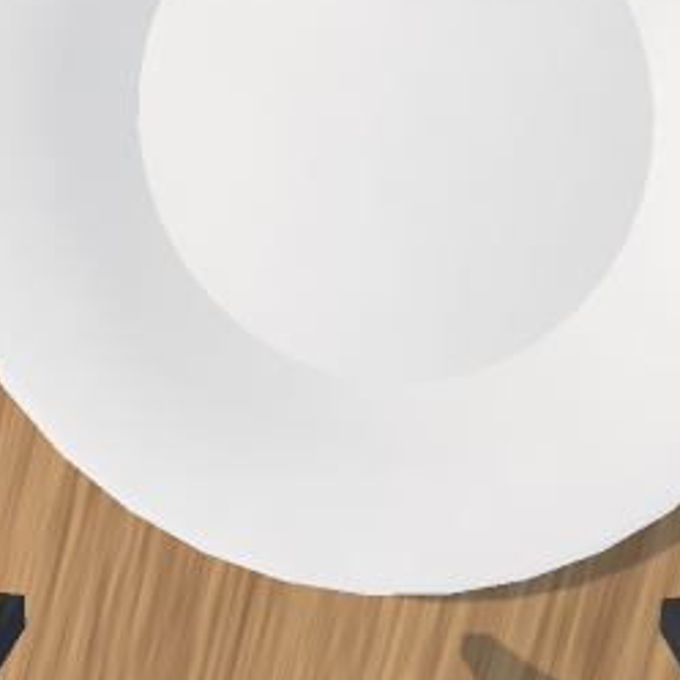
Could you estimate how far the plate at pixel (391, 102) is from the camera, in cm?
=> 26.4 cm
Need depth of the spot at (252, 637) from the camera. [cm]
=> 26.8 cm
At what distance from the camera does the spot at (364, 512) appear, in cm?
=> 25.4 cm
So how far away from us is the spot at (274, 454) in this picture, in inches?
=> 10.0 in
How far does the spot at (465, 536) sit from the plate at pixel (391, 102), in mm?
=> 93 mm
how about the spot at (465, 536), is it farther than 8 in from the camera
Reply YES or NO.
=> YES
